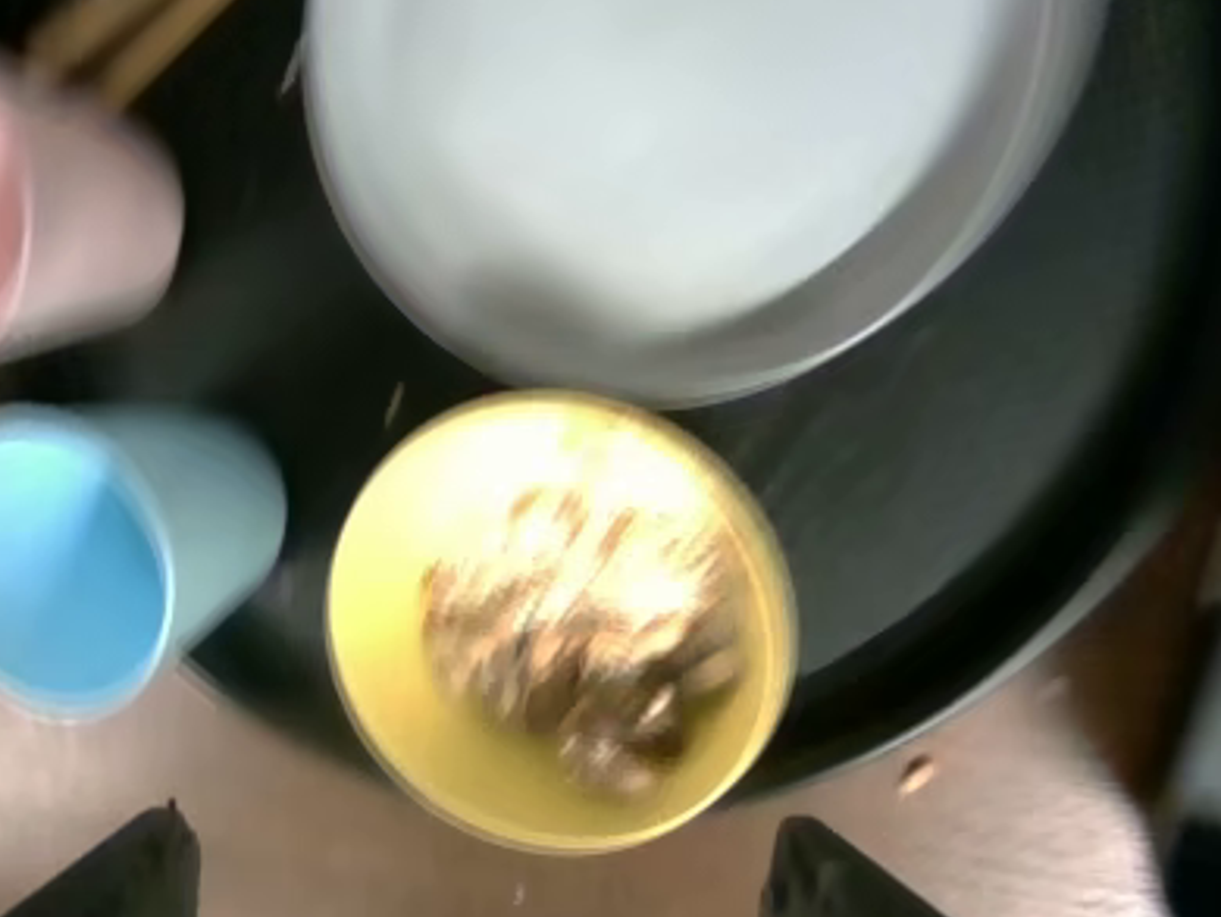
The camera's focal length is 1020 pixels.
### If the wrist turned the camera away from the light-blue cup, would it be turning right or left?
right

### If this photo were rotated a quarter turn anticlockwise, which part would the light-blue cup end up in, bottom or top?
bottom

